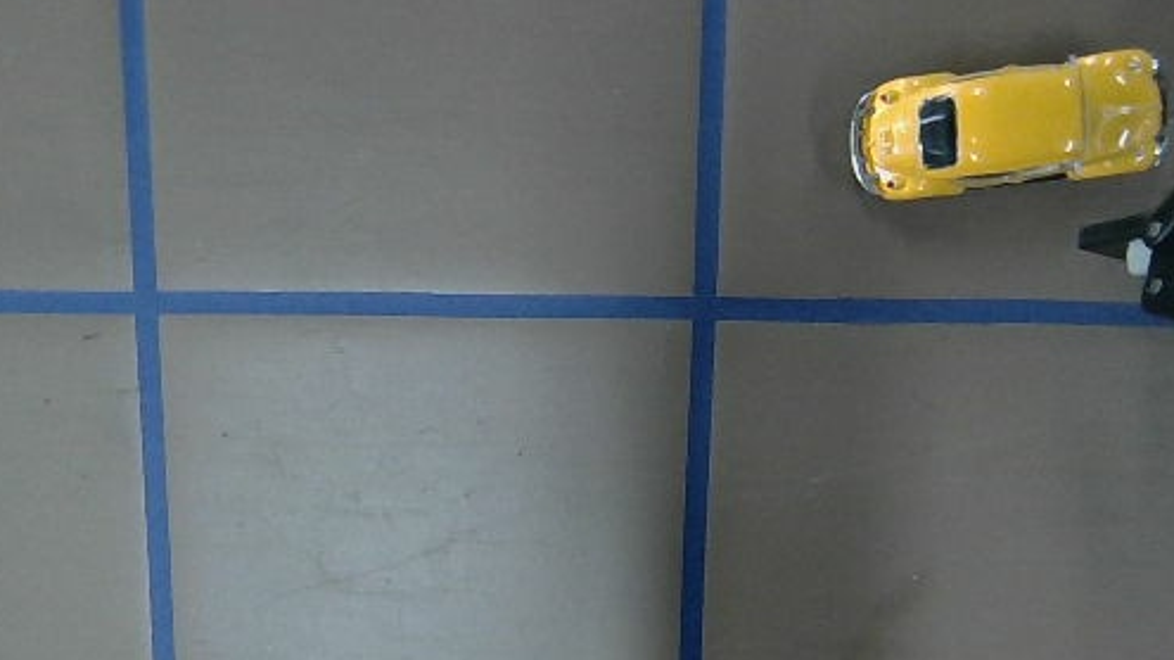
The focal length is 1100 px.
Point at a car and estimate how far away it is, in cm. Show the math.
Location: (940, 134)
Opposite edges: (1001, 69), (1015, 182)
Span in pixels = sqrt((1015 - 1001)^2 + (182 - 69)^2) = 114 px
Actual span ≈ 4.1 cm
Depth = focal length * actual span / span in pixels = 1100 * 4.1 / 114 = 39.6 cm
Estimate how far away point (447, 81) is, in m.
0.46
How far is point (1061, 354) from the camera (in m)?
0.47
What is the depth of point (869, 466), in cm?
48.0
